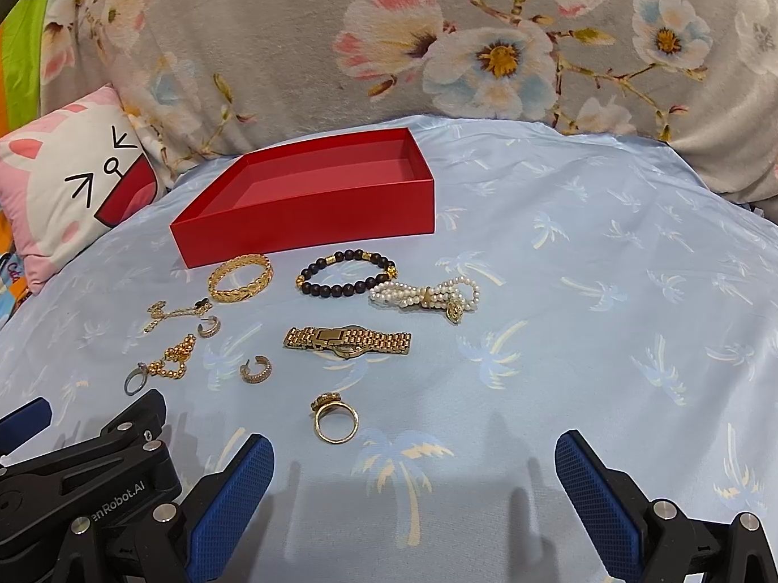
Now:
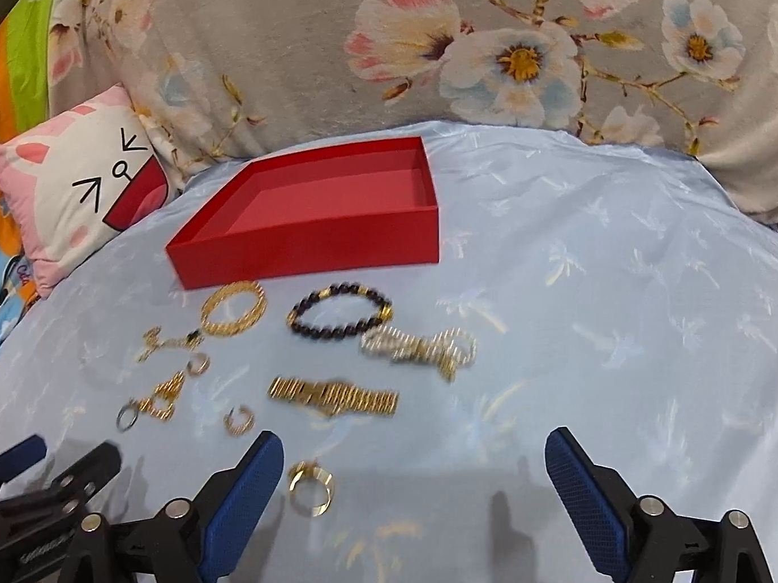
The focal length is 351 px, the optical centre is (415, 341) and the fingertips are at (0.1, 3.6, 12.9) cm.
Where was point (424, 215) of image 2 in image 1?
[420, 186]
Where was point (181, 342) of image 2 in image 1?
[189, 311]
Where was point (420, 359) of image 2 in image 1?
[428, 305]
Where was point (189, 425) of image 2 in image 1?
[202, 380]
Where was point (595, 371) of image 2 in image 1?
[586, 314]
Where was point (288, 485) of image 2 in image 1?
[312, 420]
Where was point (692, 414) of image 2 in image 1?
[679, 349]
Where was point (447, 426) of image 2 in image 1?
[459, 359]
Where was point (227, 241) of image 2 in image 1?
[232, 216]
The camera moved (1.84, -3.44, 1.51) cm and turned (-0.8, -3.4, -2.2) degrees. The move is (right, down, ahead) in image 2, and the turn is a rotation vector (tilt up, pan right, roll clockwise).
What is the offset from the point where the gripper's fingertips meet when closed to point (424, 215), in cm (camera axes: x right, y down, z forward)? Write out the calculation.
In image 1: (420, 186)
Lens distortion: too large to triangulate
Depth by eye: about 24.6 cm
Right of the camera: about 0.7 cm
Down from the camera: about -9.3 cm
From the fingertips = (right, down, depth) - fingertips = (0.7, -9.3, 24.6) - (0.1, 3.6, 12.9) = (0.6, -12.9, 11.7) cm
Would the fingertips close on that exact spot? no
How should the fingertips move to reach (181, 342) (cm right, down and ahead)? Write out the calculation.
In image 1: (189, 311)
Lens distortion: too large to triangulate
Depth by eye: about 22.7 cm
Right of the camera: about -18.0 cm
Down from the camera: about 0.1 cm
From the fingertips = (right, down, depth) - fingertips = (-18.0, 0.1, 22.7) - (0.1, 3.6, 12.9) = (-18.1, -3.5, 9.8) cm
Would the fingertips close on that exact spot? no
